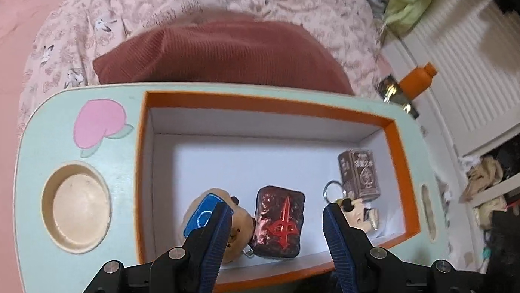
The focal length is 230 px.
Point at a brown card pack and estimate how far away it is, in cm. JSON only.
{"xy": [359, 175], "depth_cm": 23.3}
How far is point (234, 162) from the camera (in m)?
0.206
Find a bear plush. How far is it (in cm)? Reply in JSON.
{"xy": [240, 218], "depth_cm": 16.4}
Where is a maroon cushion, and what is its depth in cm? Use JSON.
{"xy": [217, 53], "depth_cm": 22.3}
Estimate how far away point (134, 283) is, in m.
0.059
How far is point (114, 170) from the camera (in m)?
0.160
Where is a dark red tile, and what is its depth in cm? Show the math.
Pixel: (279, 224)
Edge pixels: (273, 258), (283, 187)
Span in the image = √((283 − 273)² + (258 − 187)²) = 72 px
Actual span ≈ 5.8 cm
Depth = focal length × actual span ÷ span in the image = 230 × 5.8 ÷ 72 = 18.5 cm
